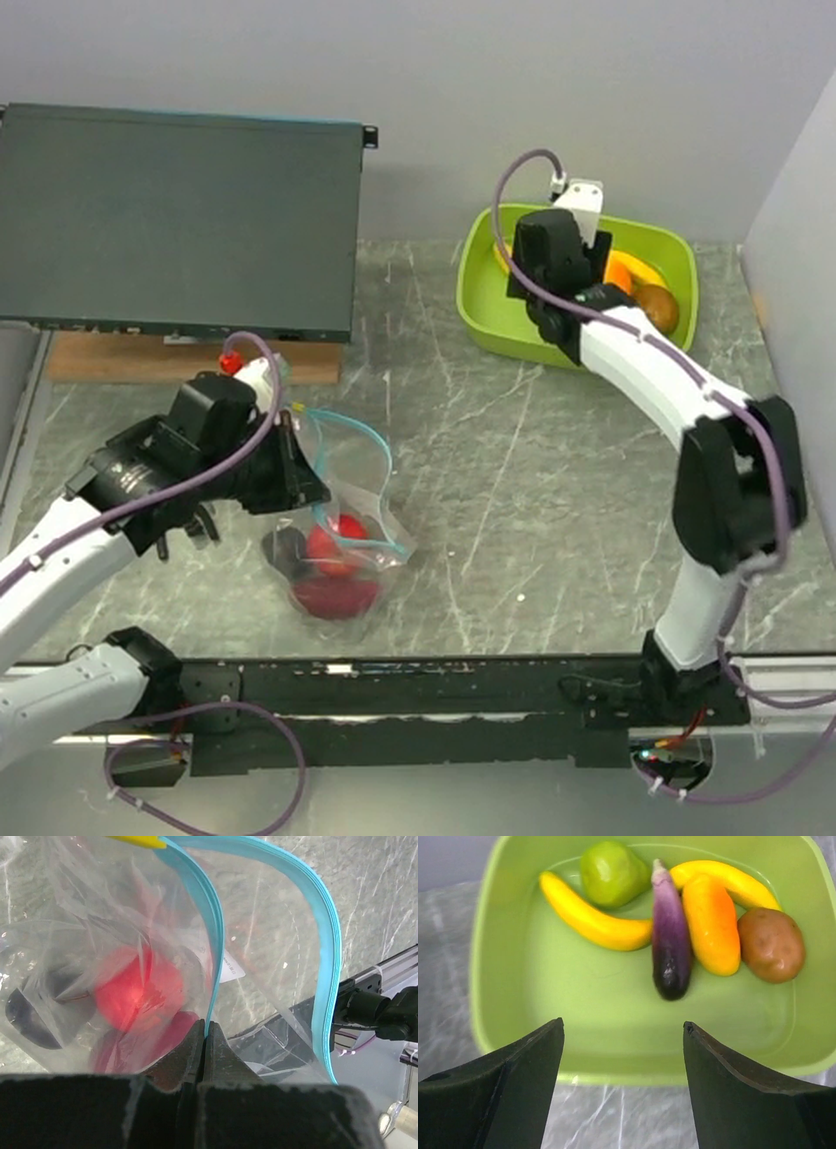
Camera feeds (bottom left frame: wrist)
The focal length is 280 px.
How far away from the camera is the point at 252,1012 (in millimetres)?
407

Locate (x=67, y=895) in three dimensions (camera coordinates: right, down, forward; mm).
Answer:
(-126, -86, 255)

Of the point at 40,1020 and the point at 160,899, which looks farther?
the point at 160,899

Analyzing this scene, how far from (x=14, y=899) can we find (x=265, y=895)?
0.905 feet

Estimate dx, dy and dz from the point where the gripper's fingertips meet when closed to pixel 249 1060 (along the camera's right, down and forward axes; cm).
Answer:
(6.1, 8.5, 27.5)

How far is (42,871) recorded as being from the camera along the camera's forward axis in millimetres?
243

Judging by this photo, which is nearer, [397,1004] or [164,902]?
[164,902]

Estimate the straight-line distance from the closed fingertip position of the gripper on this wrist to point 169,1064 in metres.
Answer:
0.063

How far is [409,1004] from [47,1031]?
0.482 metres

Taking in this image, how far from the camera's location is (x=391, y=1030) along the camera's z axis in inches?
16.77

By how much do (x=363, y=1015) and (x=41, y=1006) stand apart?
47.8 cm

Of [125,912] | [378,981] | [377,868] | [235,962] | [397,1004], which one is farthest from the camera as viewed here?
[378,981]

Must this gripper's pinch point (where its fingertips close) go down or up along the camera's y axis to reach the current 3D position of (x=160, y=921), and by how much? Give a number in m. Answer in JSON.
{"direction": "up", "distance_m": 0.093}

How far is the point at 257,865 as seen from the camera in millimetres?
354

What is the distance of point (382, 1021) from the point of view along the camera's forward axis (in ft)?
1.454

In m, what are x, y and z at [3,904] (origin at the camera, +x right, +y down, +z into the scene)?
(-0.168, -0.072, 0.235)

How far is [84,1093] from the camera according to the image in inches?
1.32

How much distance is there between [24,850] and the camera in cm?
23.3

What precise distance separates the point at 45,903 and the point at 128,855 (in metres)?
0.089

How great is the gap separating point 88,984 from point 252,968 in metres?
0.211

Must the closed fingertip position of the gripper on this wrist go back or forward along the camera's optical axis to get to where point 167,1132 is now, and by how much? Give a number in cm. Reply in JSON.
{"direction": "back", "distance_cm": 9.5}

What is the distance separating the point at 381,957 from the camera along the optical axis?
1.855 feet

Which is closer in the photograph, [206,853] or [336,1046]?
[206,853]

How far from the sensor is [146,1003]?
28.8cm

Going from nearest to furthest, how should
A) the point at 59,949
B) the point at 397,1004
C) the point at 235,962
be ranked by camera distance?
the point at 59,949
the point at 235,962
the point at 397,1004

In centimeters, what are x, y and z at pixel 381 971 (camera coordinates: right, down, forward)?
(36.3, -4.3, 57.4)

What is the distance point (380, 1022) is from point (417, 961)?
0.322 meters
